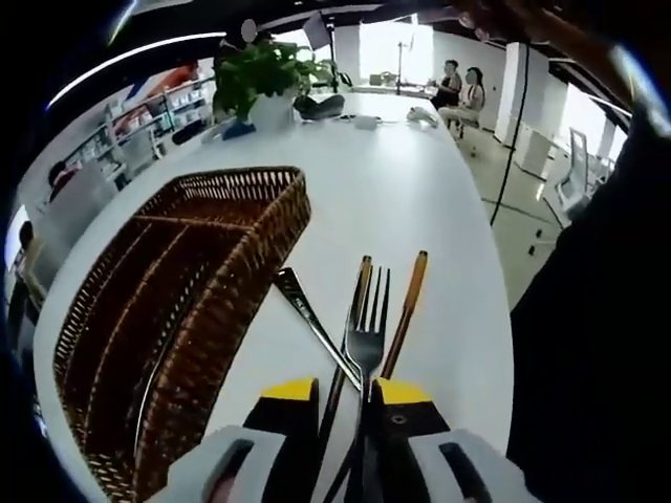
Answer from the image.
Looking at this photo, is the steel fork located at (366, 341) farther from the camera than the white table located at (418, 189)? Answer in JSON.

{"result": false}

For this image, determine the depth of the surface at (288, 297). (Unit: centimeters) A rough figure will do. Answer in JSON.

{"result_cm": 16}

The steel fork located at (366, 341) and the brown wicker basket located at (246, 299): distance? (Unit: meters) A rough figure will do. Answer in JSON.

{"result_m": 0.09}

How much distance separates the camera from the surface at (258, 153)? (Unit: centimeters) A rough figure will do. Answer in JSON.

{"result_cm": 39}

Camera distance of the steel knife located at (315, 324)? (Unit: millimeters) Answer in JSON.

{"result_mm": 150}

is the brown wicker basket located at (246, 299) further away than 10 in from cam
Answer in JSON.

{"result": false}

